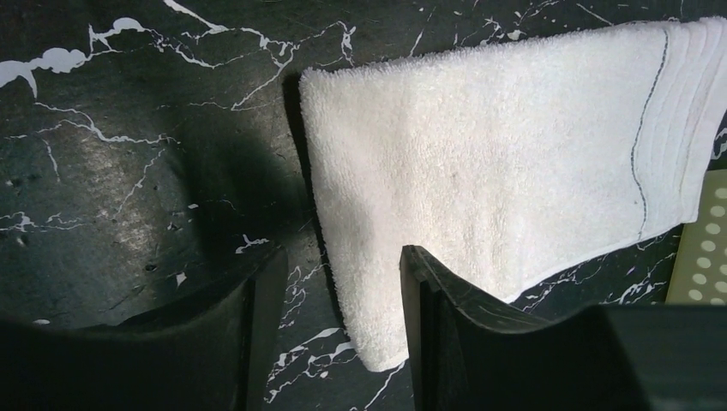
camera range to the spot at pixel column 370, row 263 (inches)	7.4
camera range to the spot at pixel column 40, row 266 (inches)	5.8
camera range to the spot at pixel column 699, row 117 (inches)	10.3
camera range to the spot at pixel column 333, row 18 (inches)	6.7
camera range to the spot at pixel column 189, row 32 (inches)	5.9
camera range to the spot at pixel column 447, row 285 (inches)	3.8
